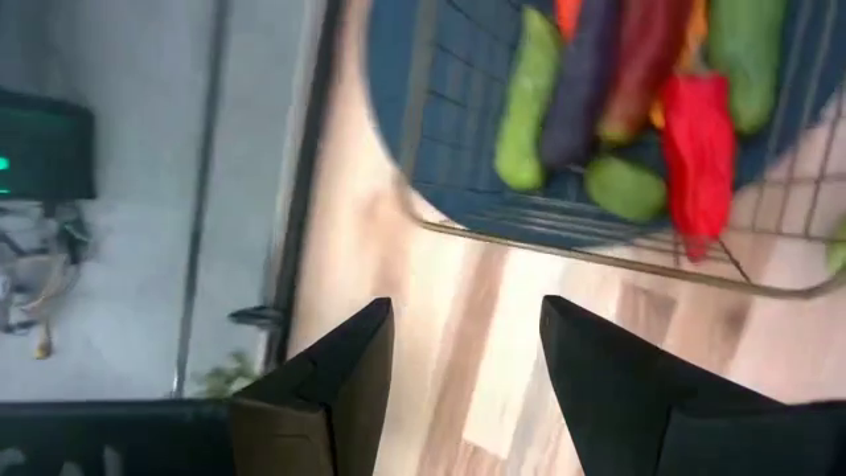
### Relative move from jaws to the red pepper @ (701, 146), in m? No need to be exact.
0.16 m right, 0.02 m up, 0.17 m forward

### Which way, up or down in the wrist camera picture, should the jaws move so they point straight at the cucumber @ (747, 20)?
up

### Relative to the hand, does the eggplant @ (586, 77) fall on the left or right?
right

### Is the cucumber @ (747, 20) to the gripper's left or to its right?
right

### How far should the fingers shift up or down, in the wrist frame, to be in line with the eggplant @ (586, 77), in m? No need to be exact.
0.06 m up

### How much further along its pointing direction must the tool tip go to reach the level of the cucumber @ (747, 20), in m? No need to be exact.
about 0.19 m

